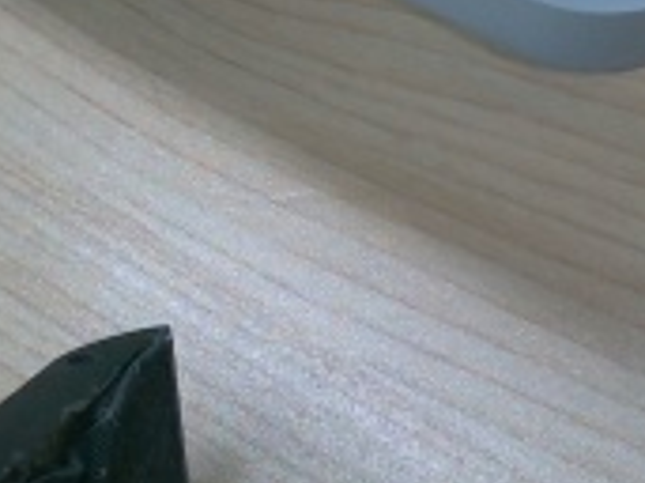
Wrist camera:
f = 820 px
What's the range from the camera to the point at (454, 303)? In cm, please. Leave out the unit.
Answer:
11.0
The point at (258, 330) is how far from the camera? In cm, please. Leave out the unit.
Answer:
11.2
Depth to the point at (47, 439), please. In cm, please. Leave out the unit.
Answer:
6.5
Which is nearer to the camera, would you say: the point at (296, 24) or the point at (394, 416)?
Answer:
point at (394, 416)
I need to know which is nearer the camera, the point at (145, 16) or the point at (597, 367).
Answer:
point at (597, 367)
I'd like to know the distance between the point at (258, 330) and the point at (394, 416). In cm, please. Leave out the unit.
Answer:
2.2
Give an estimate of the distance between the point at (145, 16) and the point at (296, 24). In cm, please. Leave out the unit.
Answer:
2.6
